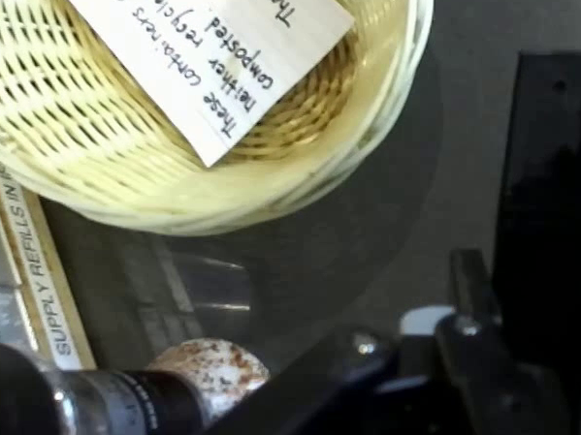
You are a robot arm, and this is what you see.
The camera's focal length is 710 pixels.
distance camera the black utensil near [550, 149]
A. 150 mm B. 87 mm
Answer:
A
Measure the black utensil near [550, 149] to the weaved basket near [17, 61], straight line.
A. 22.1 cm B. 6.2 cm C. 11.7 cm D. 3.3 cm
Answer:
A
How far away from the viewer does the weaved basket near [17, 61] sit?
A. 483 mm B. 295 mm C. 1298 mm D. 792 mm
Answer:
B
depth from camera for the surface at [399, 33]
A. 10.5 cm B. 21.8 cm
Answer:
B
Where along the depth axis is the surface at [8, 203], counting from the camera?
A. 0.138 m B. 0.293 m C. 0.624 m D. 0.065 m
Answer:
B
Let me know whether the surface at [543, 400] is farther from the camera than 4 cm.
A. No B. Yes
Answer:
B
